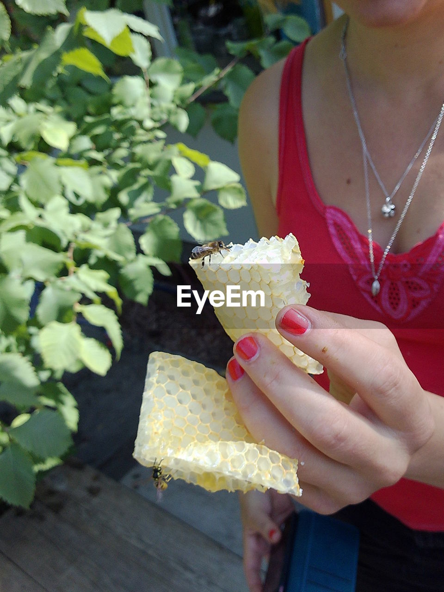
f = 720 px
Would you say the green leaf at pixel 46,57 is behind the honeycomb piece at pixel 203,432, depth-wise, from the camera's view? Yes
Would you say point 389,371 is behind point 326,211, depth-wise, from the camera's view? No
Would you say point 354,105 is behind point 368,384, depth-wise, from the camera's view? Yes
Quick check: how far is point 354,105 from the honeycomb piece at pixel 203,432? 0.318m
